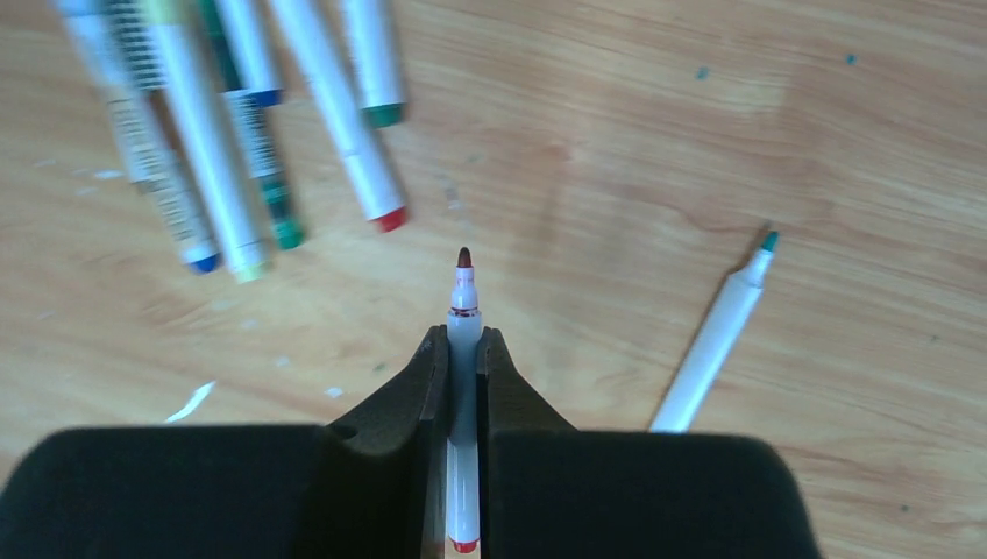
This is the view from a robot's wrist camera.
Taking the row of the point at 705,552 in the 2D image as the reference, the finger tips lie above it.
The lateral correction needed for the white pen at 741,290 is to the right.
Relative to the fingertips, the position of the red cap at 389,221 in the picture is higher.
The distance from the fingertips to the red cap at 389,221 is 6.2 centimetres.
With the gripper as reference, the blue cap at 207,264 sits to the left.
